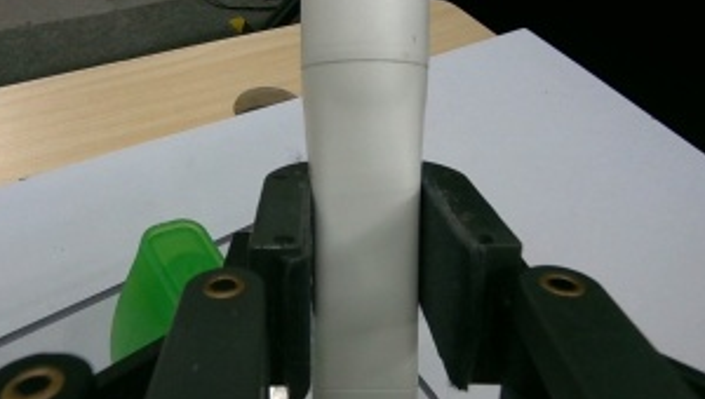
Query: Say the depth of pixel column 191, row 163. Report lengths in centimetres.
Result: around 26.4 cm
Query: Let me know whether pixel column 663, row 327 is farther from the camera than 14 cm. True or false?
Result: true
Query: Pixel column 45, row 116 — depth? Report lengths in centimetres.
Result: around 28.8 cm
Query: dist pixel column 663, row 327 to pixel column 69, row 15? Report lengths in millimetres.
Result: around 1587 mm
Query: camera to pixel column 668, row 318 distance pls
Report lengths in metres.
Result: around 0.272 m
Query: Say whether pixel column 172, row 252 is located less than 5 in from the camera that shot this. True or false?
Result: true
